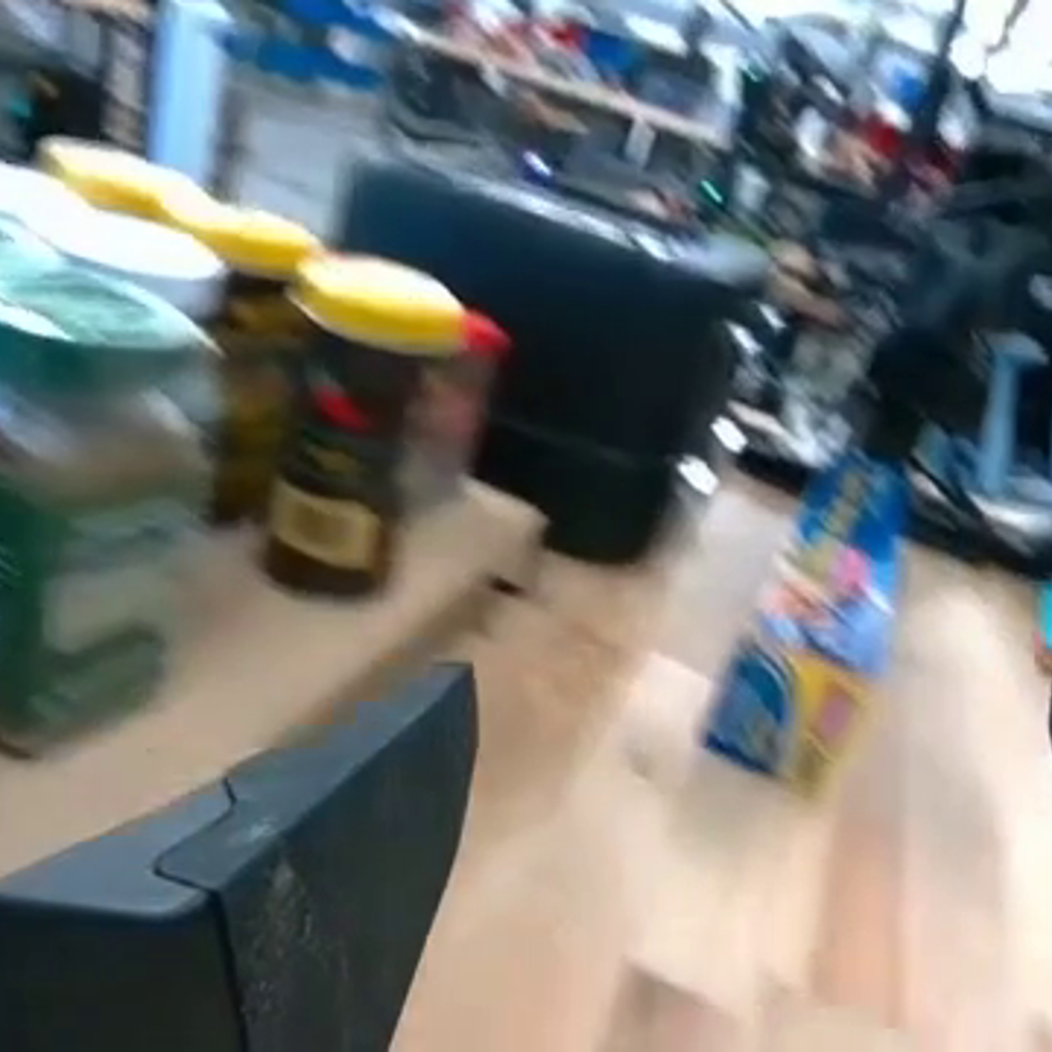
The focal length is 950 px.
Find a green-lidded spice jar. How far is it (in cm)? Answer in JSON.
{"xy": [65, 471], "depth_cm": 20.8}
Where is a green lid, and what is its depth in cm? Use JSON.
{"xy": [71, 334], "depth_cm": 20.0}
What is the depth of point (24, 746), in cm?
23.0
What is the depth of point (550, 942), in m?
0.286
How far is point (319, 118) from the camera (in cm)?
452.5
